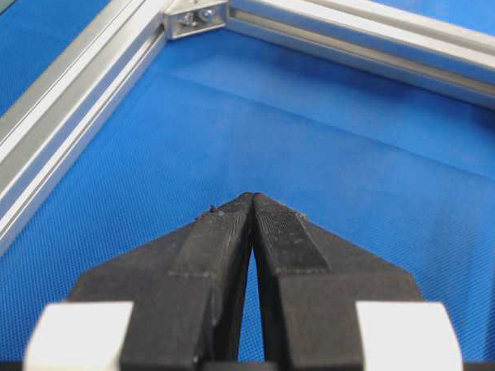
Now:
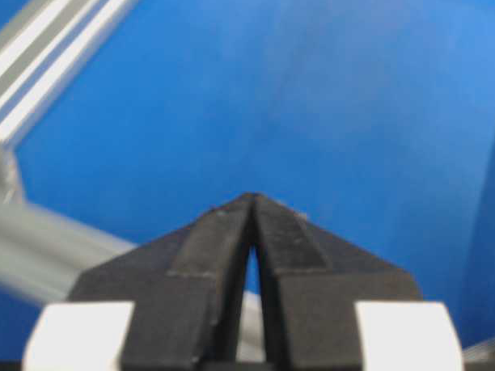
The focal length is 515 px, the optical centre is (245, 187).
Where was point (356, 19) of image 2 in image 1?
[326, 196]
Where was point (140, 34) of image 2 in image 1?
[60, 227]
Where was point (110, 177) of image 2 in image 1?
out of view
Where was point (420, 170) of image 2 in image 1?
out of view
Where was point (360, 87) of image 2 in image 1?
hidden
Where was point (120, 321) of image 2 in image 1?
on the gripper
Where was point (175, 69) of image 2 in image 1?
hidden
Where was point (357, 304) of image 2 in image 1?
on the gripper
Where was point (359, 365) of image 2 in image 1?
on the gripper
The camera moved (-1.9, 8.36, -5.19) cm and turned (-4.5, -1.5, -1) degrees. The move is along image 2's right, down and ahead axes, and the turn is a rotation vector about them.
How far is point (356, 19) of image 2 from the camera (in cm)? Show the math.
Match in image 1: (326, 196)
Lens distortion: small
Corrected for the turn = (326, 196) rotated by (4.5, 1.5, 1) degrees = (340, 157)
Parallax in y = 157 - 19 = 138 px
Pixels from centre = 157 - 187 = -30 px
Depth = (focal length · move down - pixels from centre · move ahead) / parallax = (515 · 8.36 - (-30) · (-5.19)) / 138 = (4305.4 - 155.7) / 138 = 4149.7 / 138 = 30.1 cm
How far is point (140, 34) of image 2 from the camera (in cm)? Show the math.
Match in image 1: (60, 227)
Lens distortion: small
Corrected for the turn = (60, 227) rotated by (4.5, 1.5, 1) degrees = (75, 183)
Parallax in y = 183 - 34 = 149 px
Pixels from centre = 183 - 187 = -4 px
Depth = (focal length · move down - pixels from centre · move ahead) / parallax = (515 · 8.36 - (-4) · (-5.19)) / 149 = (4305.4 - 20.76) / 149 = 4284.64 / 149 = 28.8 cm
